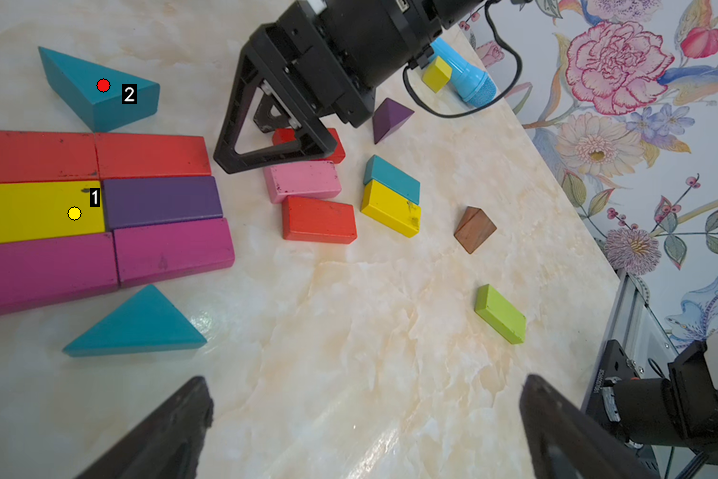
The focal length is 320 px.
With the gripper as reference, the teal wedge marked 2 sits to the left.
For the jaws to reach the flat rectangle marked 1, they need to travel 16 cm left, 1 cm up and 9 cm forward.
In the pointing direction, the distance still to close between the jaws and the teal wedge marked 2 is 14 cm.
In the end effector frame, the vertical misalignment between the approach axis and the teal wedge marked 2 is 7 cm up.
